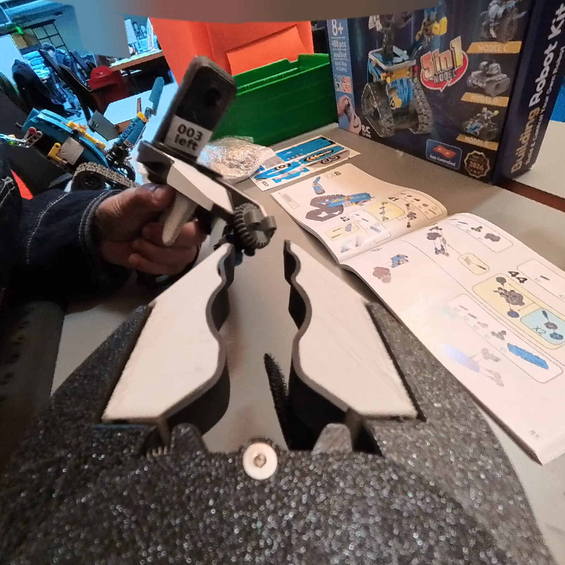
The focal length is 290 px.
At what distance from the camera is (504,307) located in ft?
0.723

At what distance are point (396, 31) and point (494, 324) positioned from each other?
347 mm

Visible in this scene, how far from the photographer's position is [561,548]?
0.449 ft

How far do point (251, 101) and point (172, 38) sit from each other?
0.433 meters

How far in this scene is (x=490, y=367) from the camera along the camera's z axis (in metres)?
0.194

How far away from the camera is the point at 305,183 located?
41.8 cm

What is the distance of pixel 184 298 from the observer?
0.310 ft

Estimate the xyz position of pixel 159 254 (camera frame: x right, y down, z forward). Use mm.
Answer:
(-111, -25, 251)

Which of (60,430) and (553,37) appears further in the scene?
(553,37)

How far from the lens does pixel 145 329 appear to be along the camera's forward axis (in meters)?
0.082

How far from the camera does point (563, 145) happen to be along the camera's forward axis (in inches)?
14.47

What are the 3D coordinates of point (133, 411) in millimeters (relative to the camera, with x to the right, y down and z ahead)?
(-33, 28, 62)

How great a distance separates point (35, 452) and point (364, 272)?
23.7 centimetres

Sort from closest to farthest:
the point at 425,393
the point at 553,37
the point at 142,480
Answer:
1. the point at 142,480
2. the point at 425,393
3. the point at 553,37

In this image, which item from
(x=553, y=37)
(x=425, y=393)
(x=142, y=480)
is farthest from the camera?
(x=553, y=37)

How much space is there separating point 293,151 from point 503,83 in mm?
310

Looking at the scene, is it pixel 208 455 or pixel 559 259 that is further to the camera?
pixel 559 259

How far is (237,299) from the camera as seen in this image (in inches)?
10.93

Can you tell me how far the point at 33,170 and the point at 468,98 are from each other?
1.276m

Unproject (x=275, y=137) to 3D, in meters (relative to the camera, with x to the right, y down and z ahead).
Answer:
(-0.016, -0.281, 0.554)

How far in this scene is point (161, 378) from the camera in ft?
0.227

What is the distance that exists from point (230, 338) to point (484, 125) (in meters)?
0.332
